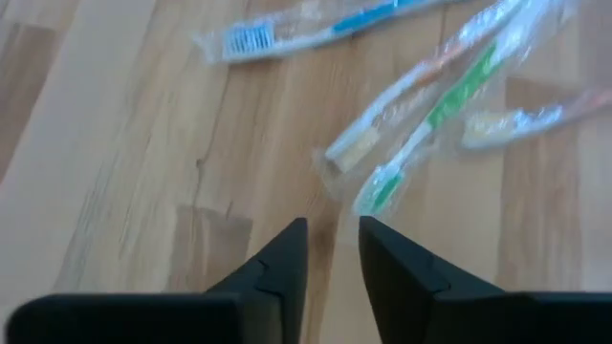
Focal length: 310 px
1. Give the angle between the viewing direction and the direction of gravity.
roughly 13°
